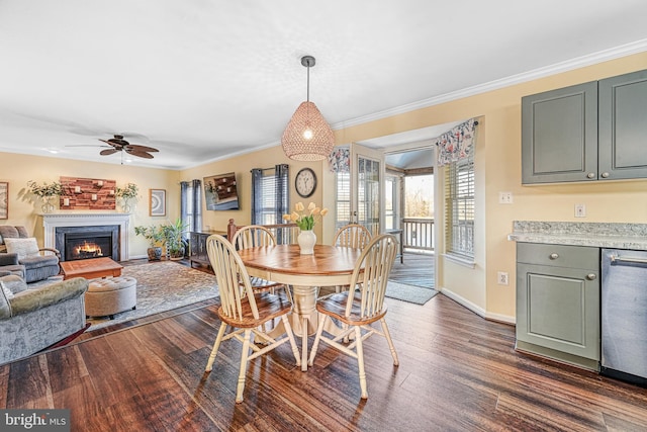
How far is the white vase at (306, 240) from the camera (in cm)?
240.2
